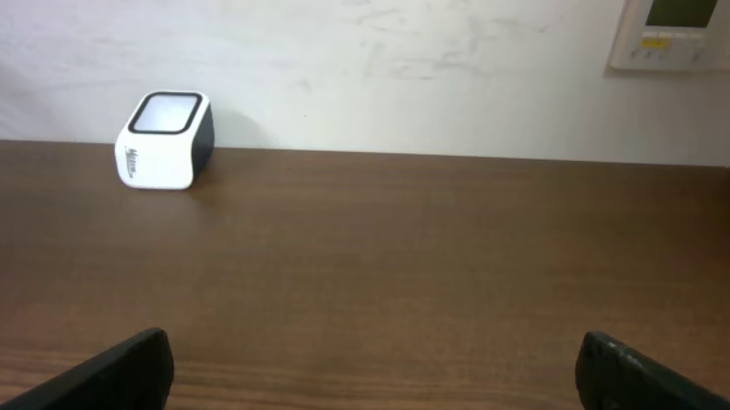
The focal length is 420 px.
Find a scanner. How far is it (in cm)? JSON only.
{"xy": [165, 138], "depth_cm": 48.7}
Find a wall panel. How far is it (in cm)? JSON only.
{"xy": [688, 18], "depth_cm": 54.4}
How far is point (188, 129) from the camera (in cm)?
50.3
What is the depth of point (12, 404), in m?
0.061
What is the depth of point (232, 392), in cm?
27.3
